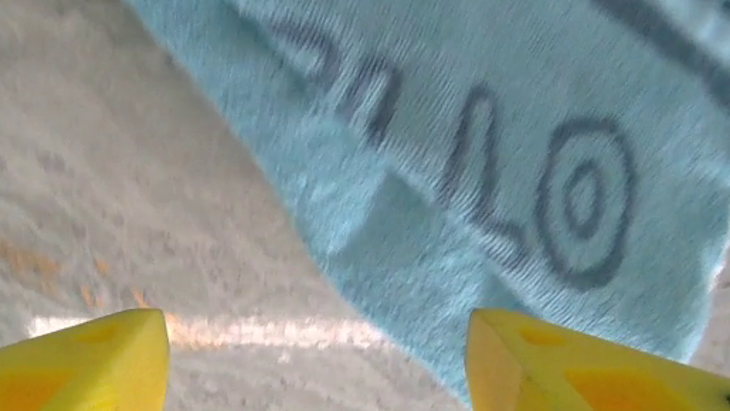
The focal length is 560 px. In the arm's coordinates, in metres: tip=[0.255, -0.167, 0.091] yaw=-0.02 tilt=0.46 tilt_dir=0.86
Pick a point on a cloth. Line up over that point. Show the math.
Cloth: at (486, 74)
Where the gripper would land: (238, 222)
Error right in the image ~ 0.060 m
Error up in the image ~ 0.044 m
Image right, in the arm's axes = (cos(yaw), sin(yaw)) = (cos(-0.02), sin(-0.02)) = (1.000, -0.020)
Image up, in the arm's axes = (-sin(yaw), cos(yaw)) = (0.020, 1.000)
Move = error right * image right + error up * image up = 0.060 * (1.000, -0.020) + 0.044 * (0.020, 1.000) = (0.061, 0.043) m
New position = tip + move = (0.255, -0.167) + (0.061, 0.043) = (0.316, -0.124) m
Length of the move = sqrt(0.061**2 + 0.043**2) = 0.075 m
Lined up already (within 0.02 m)? 0.075 >= 0.02, so no
